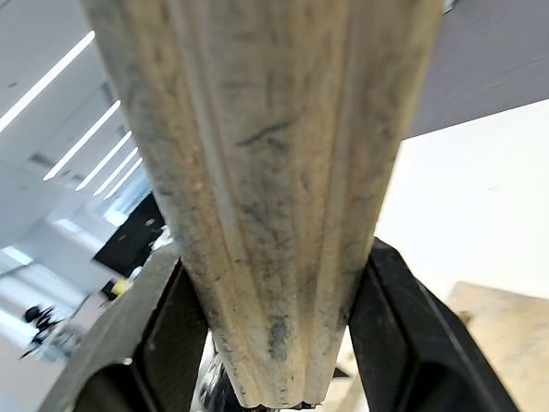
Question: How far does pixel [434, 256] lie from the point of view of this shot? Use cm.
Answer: 35.8 cm

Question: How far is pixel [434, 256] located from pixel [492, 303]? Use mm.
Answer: 113 mm

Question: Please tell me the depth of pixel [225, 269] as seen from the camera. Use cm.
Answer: 6.4 cm

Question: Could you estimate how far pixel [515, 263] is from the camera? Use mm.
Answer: 279 mm

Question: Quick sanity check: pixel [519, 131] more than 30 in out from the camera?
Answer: no

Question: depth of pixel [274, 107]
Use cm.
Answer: 4.6 cm

